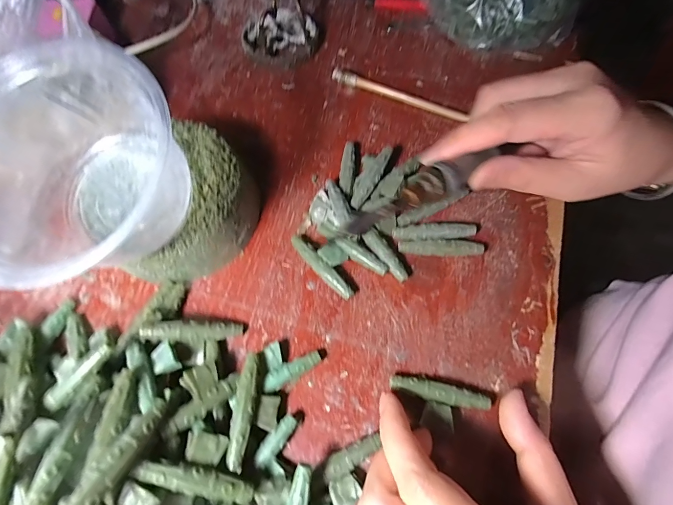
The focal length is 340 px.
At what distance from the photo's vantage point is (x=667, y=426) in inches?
6.99

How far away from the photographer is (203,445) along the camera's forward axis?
0.561 feet

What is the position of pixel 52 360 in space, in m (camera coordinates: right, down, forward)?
(-0.171, 0.065, 0.209)

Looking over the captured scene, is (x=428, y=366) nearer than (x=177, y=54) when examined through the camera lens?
Yes

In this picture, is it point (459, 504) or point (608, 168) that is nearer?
point (459, 504)

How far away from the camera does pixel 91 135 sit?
0.204 m

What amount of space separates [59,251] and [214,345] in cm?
13.7

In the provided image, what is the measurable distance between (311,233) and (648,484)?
0.754 ft

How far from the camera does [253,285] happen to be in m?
0.233

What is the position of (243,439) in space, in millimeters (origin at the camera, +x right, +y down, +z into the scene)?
(-47, 96, 179)

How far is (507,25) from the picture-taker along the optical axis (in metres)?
0.280

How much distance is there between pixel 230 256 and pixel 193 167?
62mm

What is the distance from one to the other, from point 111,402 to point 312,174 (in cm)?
18.7

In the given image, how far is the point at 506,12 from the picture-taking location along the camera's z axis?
0.899 feet

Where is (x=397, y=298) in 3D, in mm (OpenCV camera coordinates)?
(40, 30, 227)

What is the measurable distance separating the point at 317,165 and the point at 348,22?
6.65 inches

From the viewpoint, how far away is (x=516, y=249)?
239mm

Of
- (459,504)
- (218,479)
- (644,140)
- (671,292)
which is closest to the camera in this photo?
(459,504)

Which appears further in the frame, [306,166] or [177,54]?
[177,54]

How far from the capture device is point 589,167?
0.193 metres

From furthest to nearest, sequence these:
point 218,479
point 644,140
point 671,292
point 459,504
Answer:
point 671,292 > point 644,140 > point 218,479 > point 459,504

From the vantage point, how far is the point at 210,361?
0.199 m

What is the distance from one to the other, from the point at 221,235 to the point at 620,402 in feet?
0.949
